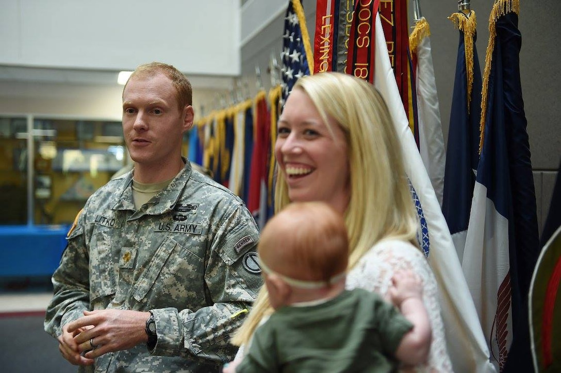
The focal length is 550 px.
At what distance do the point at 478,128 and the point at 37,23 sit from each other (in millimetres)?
4750

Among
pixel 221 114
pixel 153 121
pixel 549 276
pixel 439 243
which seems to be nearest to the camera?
pixel 549 276

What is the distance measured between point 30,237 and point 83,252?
4.69m

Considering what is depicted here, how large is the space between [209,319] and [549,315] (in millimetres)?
955

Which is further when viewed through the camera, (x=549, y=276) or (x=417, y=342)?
(x=549, y=276)

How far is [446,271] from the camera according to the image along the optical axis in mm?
1484

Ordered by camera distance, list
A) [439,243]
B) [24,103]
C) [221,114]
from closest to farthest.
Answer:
[439,243] → [221,114] → [24,103]

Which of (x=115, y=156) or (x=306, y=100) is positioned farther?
(x=115, y=156)

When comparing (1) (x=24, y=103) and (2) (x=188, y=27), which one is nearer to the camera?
(2) (x=188, y=27)

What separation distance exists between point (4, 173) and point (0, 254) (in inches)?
40.7

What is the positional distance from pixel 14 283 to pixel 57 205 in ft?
3.51

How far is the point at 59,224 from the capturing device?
658cm

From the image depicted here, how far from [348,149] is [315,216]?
27 centimetres

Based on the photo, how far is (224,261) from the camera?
5.57ft

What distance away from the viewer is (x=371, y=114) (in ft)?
3.45

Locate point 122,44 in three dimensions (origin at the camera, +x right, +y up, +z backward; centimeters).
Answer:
(-158, 142, -549)

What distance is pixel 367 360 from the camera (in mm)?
816

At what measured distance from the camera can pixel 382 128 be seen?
1.06 m

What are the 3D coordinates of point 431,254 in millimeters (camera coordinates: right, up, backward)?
(419, -190, -1528)

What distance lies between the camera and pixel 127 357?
171 cm

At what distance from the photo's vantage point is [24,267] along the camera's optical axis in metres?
6.09

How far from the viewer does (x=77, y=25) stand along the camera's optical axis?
5398 mm

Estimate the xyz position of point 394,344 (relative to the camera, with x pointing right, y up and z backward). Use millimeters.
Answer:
(170, -237, -824)
